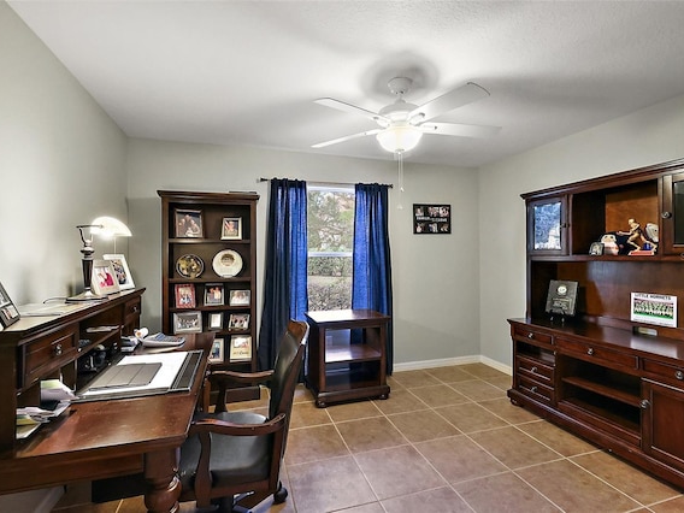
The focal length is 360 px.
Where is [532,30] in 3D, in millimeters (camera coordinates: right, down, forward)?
(985, -1166, 1876)

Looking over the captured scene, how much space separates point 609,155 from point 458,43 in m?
2.11

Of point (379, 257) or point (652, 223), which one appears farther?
point (379, 257)

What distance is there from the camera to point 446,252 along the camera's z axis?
470 cm

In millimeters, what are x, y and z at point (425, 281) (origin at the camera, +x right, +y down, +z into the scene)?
(1063, 314, 4609)

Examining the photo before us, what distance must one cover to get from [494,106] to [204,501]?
312cm

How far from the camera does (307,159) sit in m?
4.11

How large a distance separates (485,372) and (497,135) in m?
2.73

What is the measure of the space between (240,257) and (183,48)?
2.05m

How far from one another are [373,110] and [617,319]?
8.85 feet

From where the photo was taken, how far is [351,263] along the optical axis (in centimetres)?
438

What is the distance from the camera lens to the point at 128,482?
221 cm

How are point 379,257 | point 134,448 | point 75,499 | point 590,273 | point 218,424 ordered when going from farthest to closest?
point 379,257 > point 590,273 > point 75,499 > point 218,424 > point 134,448

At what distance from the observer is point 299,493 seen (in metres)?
2.19

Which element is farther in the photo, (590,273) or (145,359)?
(590,273)

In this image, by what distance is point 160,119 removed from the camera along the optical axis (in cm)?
308

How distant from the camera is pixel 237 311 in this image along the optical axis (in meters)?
3.72

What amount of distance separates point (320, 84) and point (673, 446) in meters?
3.17

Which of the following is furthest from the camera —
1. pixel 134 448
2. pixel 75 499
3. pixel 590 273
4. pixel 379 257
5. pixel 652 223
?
pixel 379 257

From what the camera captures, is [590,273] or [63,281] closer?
[63,281]

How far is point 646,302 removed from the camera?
2.89m

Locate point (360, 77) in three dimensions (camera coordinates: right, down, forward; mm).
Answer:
(120, -1154, 2333)

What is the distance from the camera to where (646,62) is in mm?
2193
